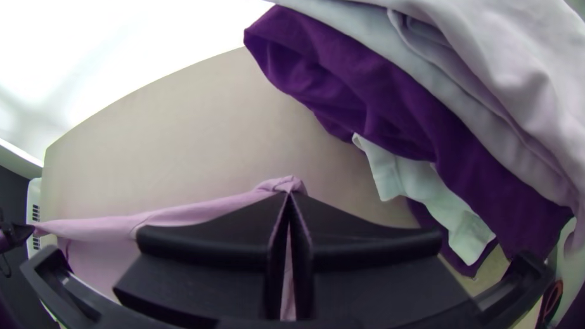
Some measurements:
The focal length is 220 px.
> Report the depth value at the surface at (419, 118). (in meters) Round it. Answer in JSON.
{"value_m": 0.09}
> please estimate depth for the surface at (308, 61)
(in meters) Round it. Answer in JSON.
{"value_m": 0.12}
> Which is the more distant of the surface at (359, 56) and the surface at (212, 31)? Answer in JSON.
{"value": "surface at (212, 31)"}
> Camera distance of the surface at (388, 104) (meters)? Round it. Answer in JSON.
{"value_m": 0.09}
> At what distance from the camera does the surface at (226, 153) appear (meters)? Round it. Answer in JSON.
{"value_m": 0.24}
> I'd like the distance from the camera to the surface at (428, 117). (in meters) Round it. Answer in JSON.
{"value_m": 0.08}
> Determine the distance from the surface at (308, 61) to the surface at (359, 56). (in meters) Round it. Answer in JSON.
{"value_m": 0.04}
